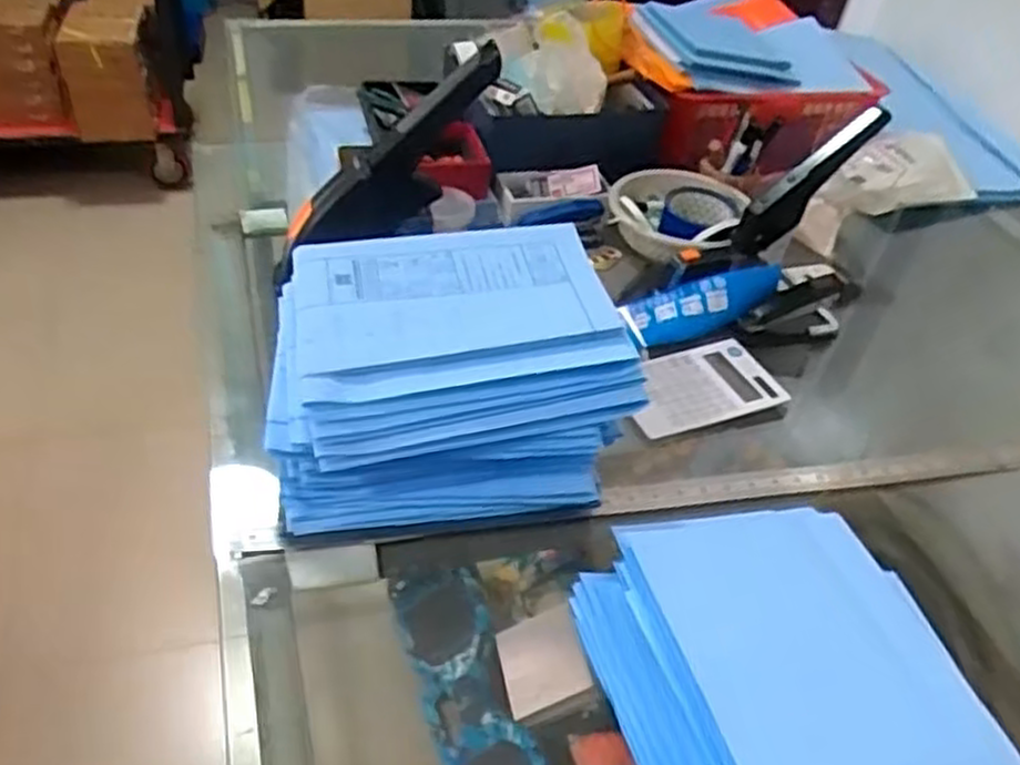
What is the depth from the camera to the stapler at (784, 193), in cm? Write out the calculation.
Opposite edges: (702, 172), (891, 115)
True size parallel to the image plane ~ 23.5 cm
Apparent size = sqrt((891 - 702)**2 + (172 - 115)**2) = 197 px
Focal length ~ 840 px
Distance = focal length * true size / apparent size = 840 * 23.5 / 197 = 100.2 cm
